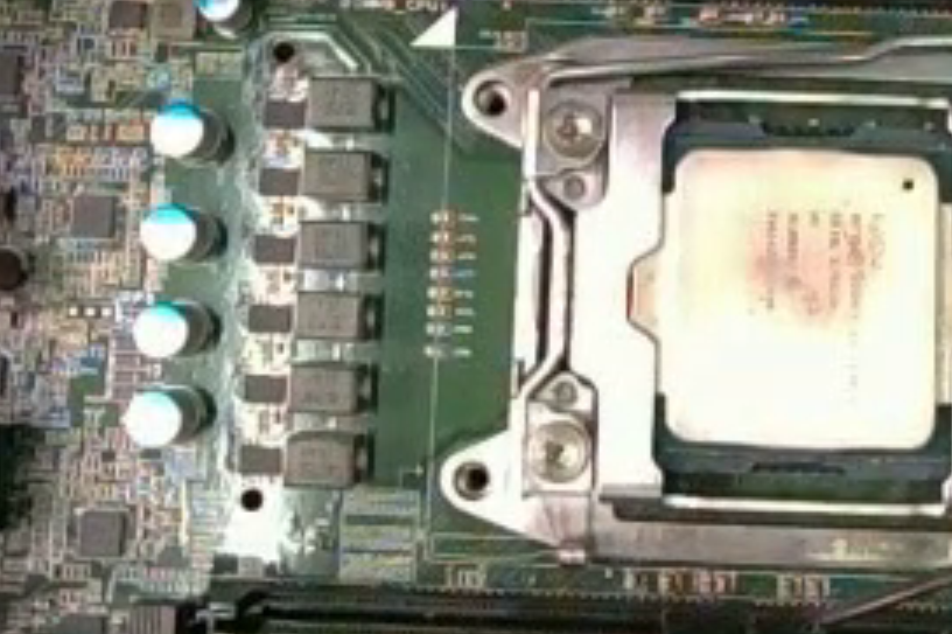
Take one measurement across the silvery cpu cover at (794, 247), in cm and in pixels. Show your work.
True span ≈ 7.6 cm
Endpoints: (794, 43), (794, 569)
Span in pixels = 569 - 43 = 526 px
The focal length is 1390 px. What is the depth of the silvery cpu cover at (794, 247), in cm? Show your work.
Depth = focal length · true span / span in pixels = 1390 · 7.6 / 526 = 20.1 cm
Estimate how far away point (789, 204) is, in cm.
19.9
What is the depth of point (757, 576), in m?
0.200
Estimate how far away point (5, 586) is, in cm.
19.9
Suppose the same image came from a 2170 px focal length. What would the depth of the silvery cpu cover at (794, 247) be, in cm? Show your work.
Depth = focal length · true span / span in pixels = 2170 · 7.6 / 526 = 31.4 cm
